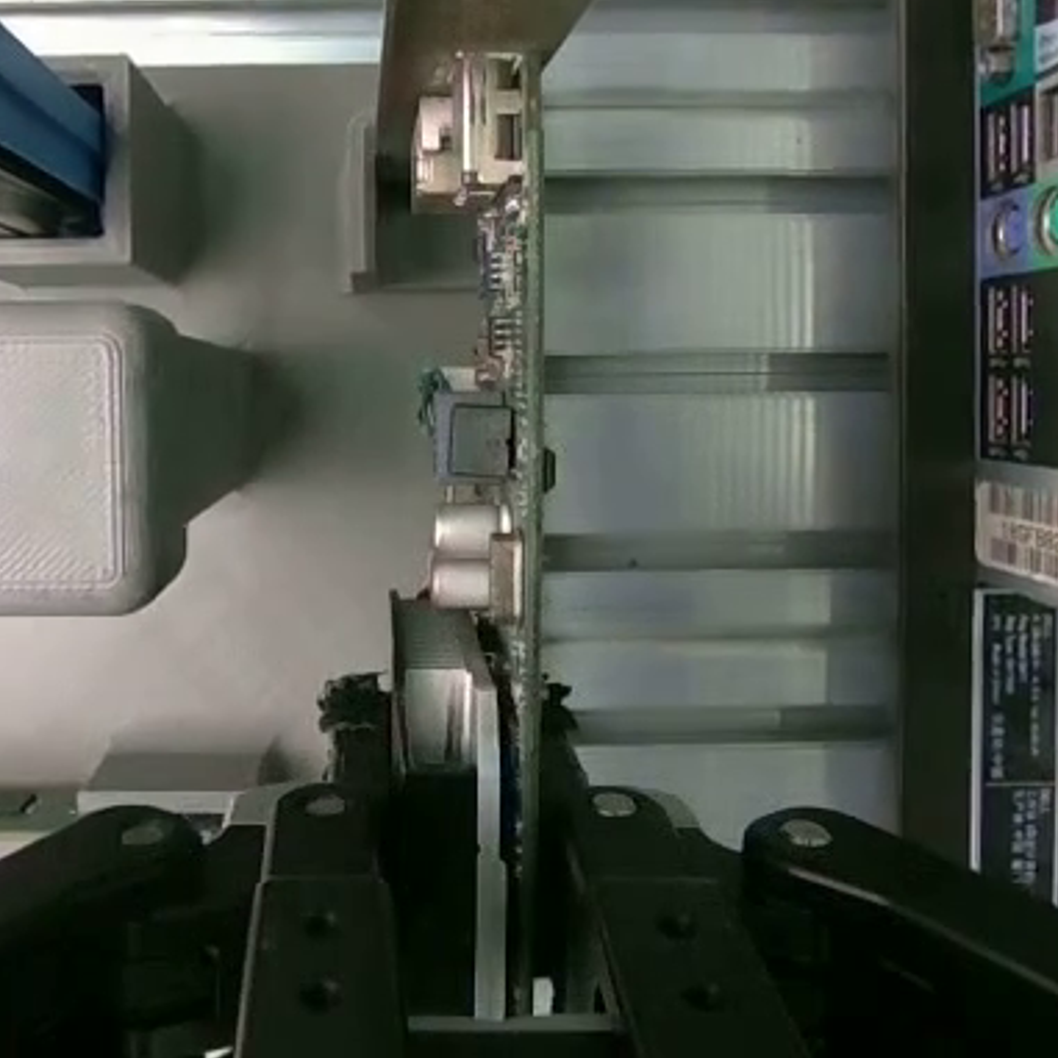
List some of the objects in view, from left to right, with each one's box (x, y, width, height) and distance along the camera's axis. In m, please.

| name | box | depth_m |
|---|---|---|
| gray plastic block | [78, 750, 186, 66] | 0.221 |
| gray plastic block | [339, 114, 141, 180] | 0.210 |

